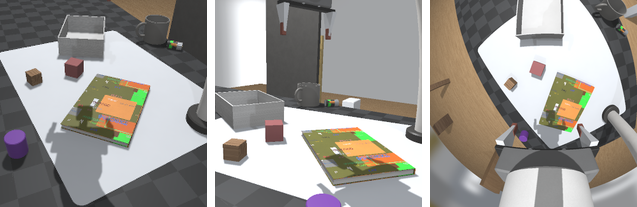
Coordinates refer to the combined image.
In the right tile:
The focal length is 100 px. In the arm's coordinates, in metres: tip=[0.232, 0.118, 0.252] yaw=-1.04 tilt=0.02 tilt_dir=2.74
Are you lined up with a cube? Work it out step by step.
Cube: pixel (537, 68)
Spot straight below the gripper: (548, 88)
Gap right in the image ≈ -0.034 m
Gap up in the image ≈ 0.074 m
Image right, in the arm's axes = (cos(yaw), sin(yaw)) = (cos(-1.04), sin(-1.04)) = (0.506, -0.862)
Image up, in the arm's axes = (-sin(yaw), cos(yaw)) = (0.862, 0.506)
Move = gap right · image right + gap up · image up = -0.034 · (0.506, -0.862) + 0.074 · (0.862, 0.506) = (0.047, 0.067) m
Target = tip + move = (0.232, 0.118) + (0.047, 0.067) = (0.279, 0.185) m
Length of the move = √(0.047² + 0.067²) = 0.082 m
Lined up (within 0.02 m)? 0.082 ≥ 0.02, so no
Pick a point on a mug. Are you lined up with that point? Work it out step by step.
Mug: pixel (609, 13)
Spot straight below the gripper: (548, 88)
Gap right in the image ≈ 0.207 m
Gap up in the image ≈ 0.299 m
Image right, in the arm's axes = (cos(yaw), sin(yaw)) = (cos(-1.04), sin(-1.04)) = (0.506, -0.862)
Image up, in the arm's axes = (-sin(yaw), cos(yaw)) = (0.862, 0.506)
Move = gap right · image right + gap up · image up = 0.207 · (0.506, -0.862) + 0.299 · (0.862, 0.506) = (0.362, -0.027) m
Target = tip + move = (0.232, 0.118) + (0.362, -0.027) = (0.594, 0.091) m
Length of the move = √(0.362² + (-0.027)²) = 0.363 m
Lined up (within 0.02 m)? 0.363 ≥ 0.02, so no
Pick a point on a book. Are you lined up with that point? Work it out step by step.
Book: pixel (565, 102)
Spot straight below the gripper: (548, 88)
Gap right in the image ≈ 0.063 m
Gap up in the image ≈ -0.052 m
Image right, in the arm's axes = (cos(yaw), sin(yaw)) = (cos(-1.04), sin(-1.04)) = (0.506, -0.862)
Image up, in the arm's axes = (-sin(yaw), cos(yaw)) = (0.862, 0.506)
Move = gap right · image right + gap up · image up = 0.063 · (0.506, -0.862) + (-0.052) · (0.862, 0.506) = (-0.013, -0.081) m
Target = tip + move = (0.232, 0.118) + (-0.013, -0.081) = (0.219, 0.037) m
Length of the move = √((-0.013)² + (-0.081)²) = 0.082 m
Lined up (within 0.02 m)? 0.082 ≥ 0.02, so no
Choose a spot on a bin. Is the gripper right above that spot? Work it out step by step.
Bin: pixel (540, 19)
Spot straight below the gripper: (548, 88)
Gap right in the image ≈ -0.031 m
Gap up in the image ≈ 0.251 m
Image right, in the arm's axes = (cos(yaw), sin(yaw)) = (cos(-1.04), sin(-1.04)) = (0.506, -0.862)
Image up, in the arm's axes = (-sin(yaw), cos(yaw)) = (0.862, 0.506)
Move = gap right · image right + gap up · image up = -0.031 · (0.506, -0.862) + 0.251 · (0.862, 0.506) = (0.201, 0.154) m
Target = tip + move = (0.232, 0.118) + (0.201, 0.154) = (0.433, 0.272) m
Length of the move = √(0.201² + 0.154²) = 0.253 m
Lined up (within 0.02 m)? 0.253 ≥ 0.02, so no
